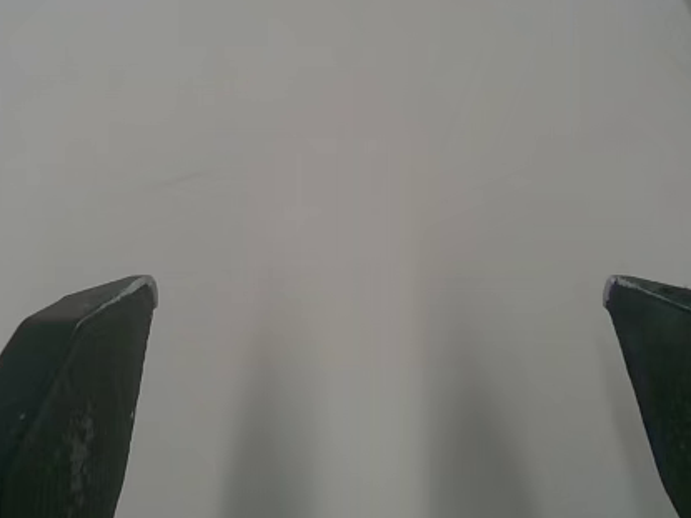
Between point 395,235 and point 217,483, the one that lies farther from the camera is point 395,235.
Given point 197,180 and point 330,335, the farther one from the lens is point 197,180.
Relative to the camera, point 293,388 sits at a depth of 14 cm.
